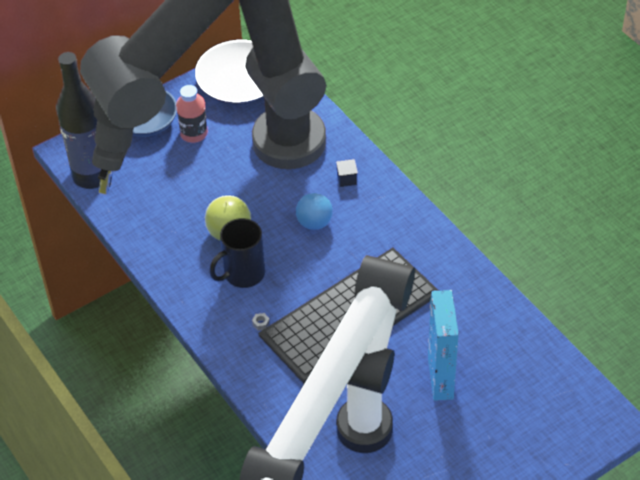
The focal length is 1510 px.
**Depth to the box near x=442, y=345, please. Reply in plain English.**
The camera is 2.38 m from the box near x=442, y=345.

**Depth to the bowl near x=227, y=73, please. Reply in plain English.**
The camera is 3.00 m from the bowl near x=227, y=73.

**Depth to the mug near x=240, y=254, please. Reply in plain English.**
The camera is 2.59 m from the mug near x=240, y=254.

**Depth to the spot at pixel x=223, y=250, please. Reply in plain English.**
The camera is 2.60 m from the spot at pixel x=223, y=250.

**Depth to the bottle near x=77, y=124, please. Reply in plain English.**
The camera is 2.69 m from the bottle near x=77, y=124.

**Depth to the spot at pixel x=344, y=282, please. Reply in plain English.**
The camera is 2.65 m from the spot at pixel x=344, y=282.

